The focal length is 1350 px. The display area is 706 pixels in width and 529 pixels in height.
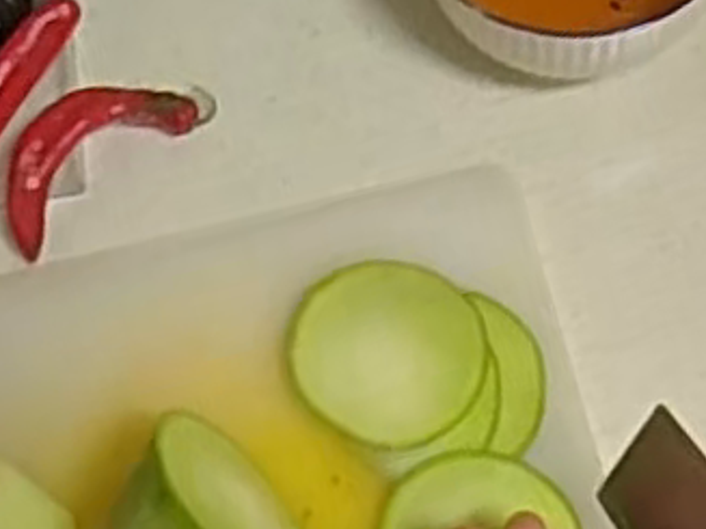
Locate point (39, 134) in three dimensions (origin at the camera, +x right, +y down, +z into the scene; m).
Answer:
(-0.151, -0.063, 0.672)

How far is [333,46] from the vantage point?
2.366 ft

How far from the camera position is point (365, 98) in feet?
2.320

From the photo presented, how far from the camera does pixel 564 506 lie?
586 mm

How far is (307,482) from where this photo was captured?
2.005ft

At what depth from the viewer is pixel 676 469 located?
0.502 m

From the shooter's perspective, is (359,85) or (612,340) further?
(359,85)

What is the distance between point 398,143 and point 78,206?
0.536 feet

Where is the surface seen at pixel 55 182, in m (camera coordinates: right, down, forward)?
(-0.149, -0.042, 0.700)

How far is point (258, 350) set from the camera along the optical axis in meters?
0.654

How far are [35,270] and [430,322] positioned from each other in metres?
0.201

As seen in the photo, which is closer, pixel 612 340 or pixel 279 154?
pixel 612 340

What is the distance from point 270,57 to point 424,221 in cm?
12.9

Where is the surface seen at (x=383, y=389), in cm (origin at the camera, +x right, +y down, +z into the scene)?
(1.4, 5.5, 60.4)

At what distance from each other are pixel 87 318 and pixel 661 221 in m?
0.285

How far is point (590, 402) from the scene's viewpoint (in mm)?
619

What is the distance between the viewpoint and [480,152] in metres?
0.683

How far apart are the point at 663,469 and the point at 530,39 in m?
0.225

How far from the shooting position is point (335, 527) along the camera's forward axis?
595 millimetres

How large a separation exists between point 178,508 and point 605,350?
0.711 feet
